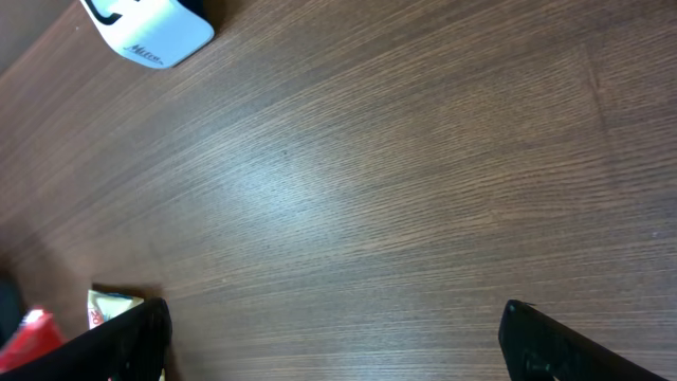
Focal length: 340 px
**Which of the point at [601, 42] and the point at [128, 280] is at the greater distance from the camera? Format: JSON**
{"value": "point at [128, 280]"}

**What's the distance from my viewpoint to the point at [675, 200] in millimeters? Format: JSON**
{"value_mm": 201}

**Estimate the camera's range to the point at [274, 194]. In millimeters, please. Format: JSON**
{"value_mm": 321}

